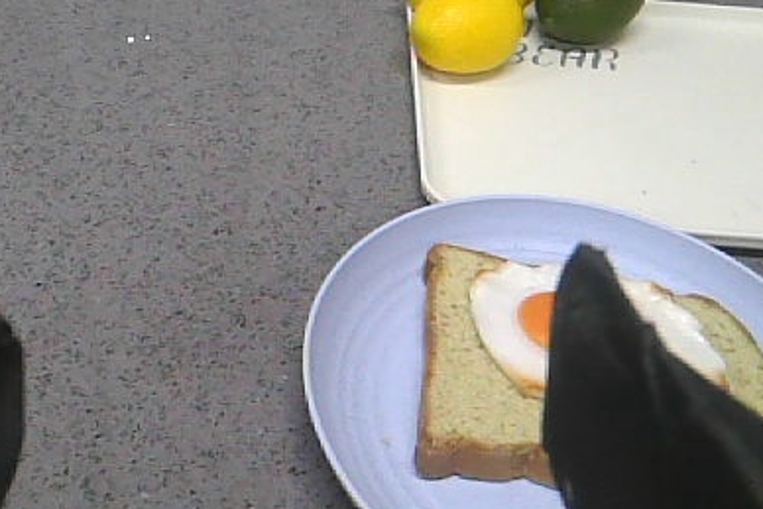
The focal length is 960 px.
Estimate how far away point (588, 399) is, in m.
0.102
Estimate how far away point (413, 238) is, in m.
0.451
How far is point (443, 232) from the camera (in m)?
0.457
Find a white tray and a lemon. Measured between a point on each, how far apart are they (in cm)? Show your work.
White tray: at (740, 126), depth ≈ 59.0 cm
Lemon: at (469, 28), depth ≈ 58.9 cm
Offset in the image plane ≈ 17.5 cm
Depth offset = 59.0 − 58.9 = 0.1 cm
Distance = √(offset in the image plane² + depth offset²) = √(17.5² + 0.1²) = 17.5 cm
